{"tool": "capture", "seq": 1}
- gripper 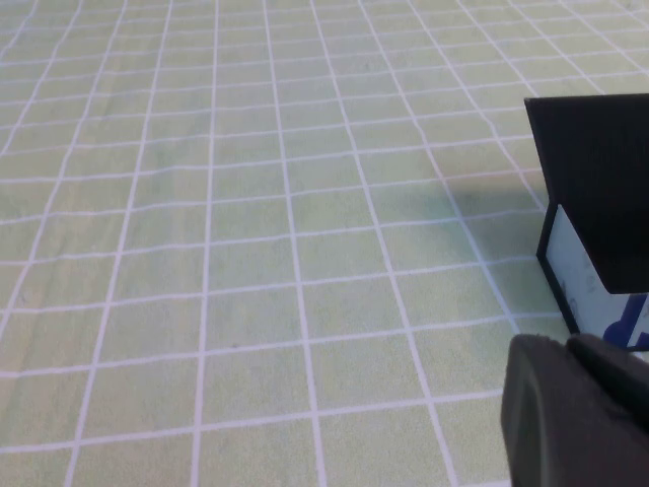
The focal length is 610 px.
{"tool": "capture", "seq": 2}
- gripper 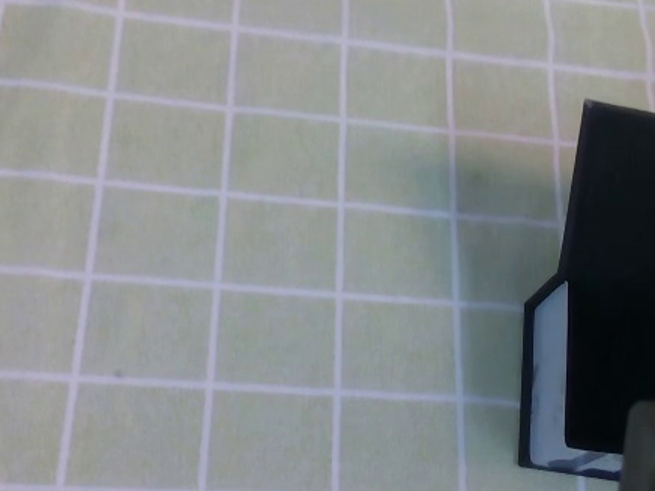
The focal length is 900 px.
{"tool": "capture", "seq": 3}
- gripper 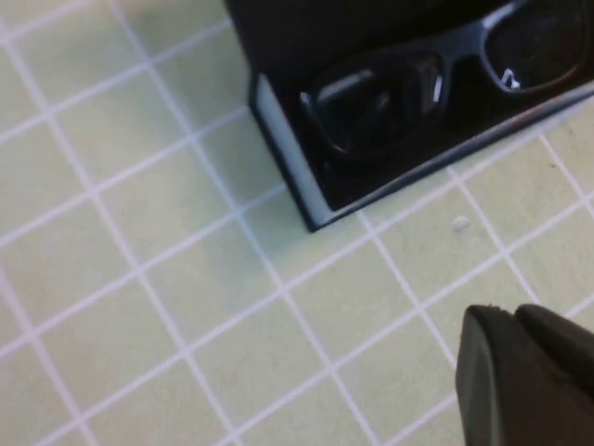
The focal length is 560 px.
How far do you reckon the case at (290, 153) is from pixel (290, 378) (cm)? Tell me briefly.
Best guess: 9.7 centimeters.
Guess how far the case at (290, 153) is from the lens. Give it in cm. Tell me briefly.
24.2 centimeters from the camera.
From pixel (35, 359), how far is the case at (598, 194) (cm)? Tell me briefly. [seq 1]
About 27.7 centimeters apart.
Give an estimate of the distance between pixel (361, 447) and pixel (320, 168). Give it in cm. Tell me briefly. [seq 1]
About 21.0 centimeters apart.
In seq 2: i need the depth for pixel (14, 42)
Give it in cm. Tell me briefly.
It's roughly 39.3 centimeters from the lens.
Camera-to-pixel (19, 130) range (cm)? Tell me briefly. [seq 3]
Close to 25.1 centimeters.
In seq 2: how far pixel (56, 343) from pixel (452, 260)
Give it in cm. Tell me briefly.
Looks like 16.2 centimeters.
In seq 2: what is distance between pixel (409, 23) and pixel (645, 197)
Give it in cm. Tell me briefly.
About 14.9 centimeters, straight-line.
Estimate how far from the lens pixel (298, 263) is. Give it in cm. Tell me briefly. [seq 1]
I'd say 33.4 centimeters.
